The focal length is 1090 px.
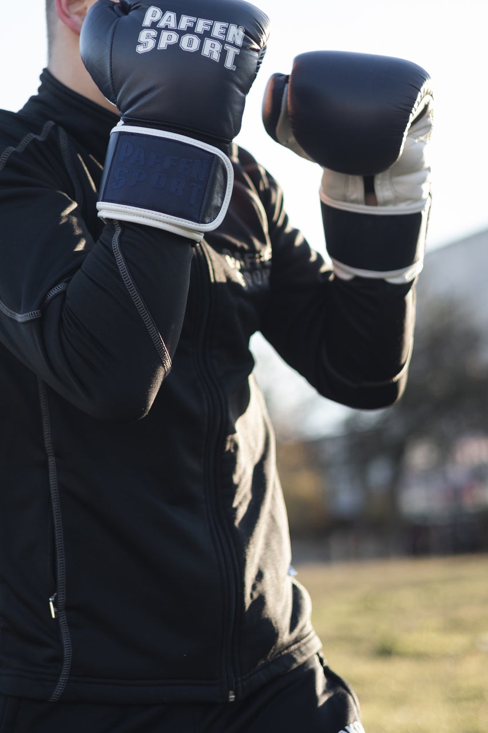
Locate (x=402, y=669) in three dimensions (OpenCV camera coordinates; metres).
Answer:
(1.12, 2.14, 7.97)

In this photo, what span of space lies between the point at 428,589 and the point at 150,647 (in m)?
13.8

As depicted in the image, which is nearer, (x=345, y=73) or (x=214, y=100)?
(x=214, y=100)

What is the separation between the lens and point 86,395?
1.41m

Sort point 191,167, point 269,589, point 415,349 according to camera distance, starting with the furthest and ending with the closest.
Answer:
point 415,349
point 269,589
point 191,167

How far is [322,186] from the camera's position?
206 centimetres

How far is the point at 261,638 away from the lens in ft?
5.57

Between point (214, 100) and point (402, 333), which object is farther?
point (402, 333)

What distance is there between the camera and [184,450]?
5.44 ft

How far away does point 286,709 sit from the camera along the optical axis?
1.71 meters

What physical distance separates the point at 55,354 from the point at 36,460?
273mm

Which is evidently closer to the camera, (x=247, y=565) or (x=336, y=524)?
(x=247, y=565)

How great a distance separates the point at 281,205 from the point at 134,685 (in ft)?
3.30

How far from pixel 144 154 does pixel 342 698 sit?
0.95 metres

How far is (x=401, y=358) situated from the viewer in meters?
2.09

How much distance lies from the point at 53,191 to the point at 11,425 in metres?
0.36

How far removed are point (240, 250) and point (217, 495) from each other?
456 millimetres

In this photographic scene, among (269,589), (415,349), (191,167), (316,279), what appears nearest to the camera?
(191,167)

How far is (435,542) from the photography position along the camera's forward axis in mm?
33696

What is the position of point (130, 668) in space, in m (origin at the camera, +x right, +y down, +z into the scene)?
(-0.16, 0.43, 1.59)

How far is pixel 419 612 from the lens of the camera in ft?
39.1

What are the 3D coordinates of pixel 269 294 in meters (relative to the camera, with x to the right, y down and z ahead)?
(0.05, -0.13, 2.04)

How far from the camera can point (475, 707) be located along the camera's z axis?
249 inches
